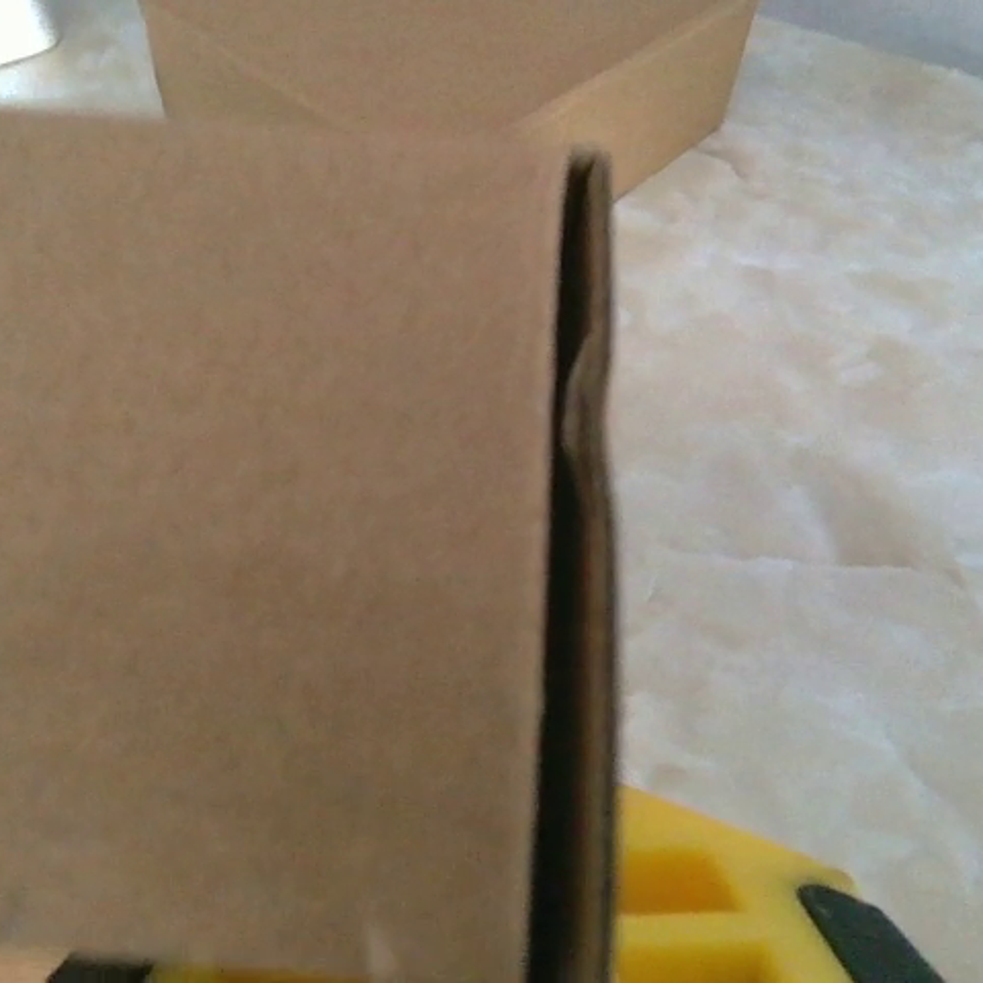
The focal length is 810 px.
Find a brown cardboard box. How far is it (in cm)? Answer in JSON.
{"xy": [623, 76], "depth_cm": 24.7}
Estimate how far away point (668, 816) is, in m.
0.076
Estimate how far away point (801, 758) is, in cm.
18.1
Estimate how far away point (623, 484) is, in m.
0.221
